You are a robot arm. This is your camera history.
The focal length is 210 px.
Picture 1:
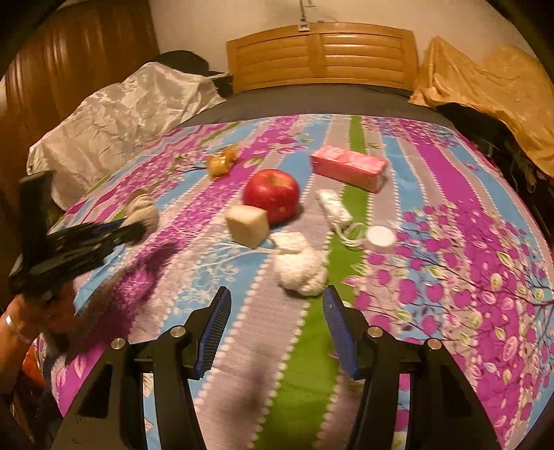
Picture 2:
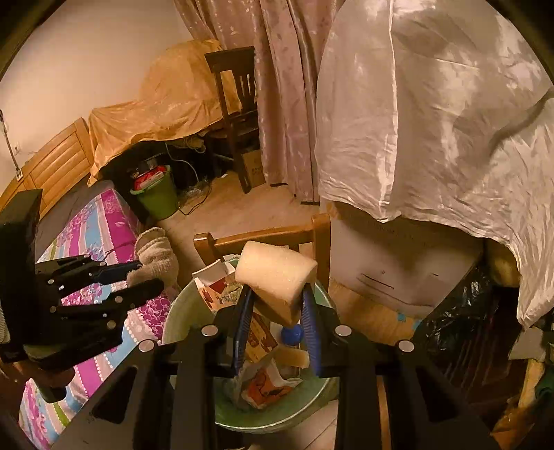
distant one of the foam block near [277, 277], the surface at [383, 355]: the foam block near [277, 277]
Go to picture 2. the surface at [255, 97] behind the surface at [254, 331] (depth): 798 mm
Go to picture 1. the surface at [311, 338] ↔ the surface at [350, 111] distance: 813 mm
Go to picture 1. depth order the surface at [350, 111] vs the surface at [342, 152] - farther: the surface at [350, 111]
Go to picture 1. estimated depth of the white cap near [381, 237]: 228 mm
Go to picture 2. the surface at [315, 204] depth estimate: 1274 mm
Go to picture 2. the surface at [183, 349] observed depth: 65 mm
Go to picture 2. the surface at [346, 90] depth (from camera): 308 mm
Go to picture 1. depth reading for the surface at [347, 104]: 770 mm
